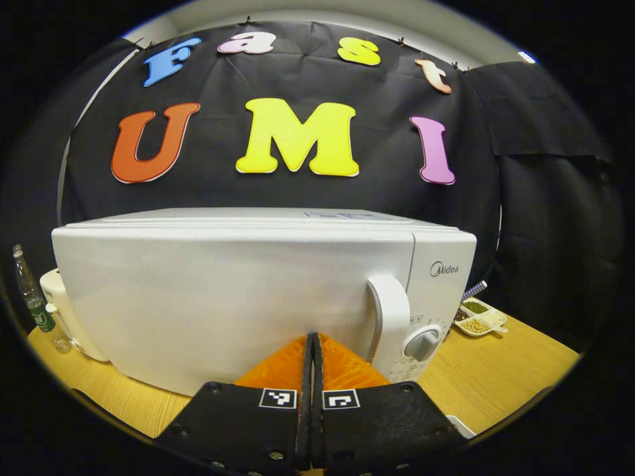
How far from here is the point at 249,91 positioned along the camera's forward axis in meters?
0.477

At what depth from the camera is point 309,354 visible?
105 mm

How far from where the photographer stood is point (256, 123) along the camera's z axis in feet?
1.640

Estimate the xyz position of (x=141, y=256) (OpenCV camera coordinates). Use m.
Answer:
(-0.111, 0.013, 0.099)

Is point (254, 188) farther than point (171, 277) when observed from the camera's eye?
Yes

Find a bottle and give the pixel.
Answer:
(32, 297)

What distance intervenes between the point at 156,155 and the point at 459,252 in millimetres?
701

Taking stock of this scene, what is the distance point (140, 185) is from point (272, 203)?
0.407 metres

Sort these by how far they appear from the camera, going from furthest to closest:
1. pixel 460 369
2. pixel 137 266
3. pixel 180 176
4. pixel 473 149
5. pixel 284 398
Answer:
pixel 473 149, pixel 180 176, pixel 460 369, pixel 137 266, pixel 284 398

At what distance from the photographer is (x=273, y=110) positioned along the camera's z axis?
1.653ft

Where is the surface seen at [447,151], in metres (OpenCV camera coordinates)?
(0.478, -0.362, 0.611)

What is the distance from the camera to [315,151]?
549mm

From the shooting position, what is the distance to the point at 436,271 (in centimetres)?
13.3

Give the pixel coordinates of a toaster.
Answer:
[61, 311]

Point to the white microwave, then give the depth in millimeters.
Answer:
[213, 291], 111 millimeters

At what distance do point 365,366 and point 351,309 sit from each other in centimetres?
4.5

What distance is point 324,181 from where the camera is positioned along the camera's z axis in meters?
0.563

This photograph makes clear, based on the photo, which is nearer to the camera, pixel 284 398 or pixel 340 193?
pixel 284 398

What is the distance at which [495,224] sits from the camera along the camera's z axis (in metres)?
0.698
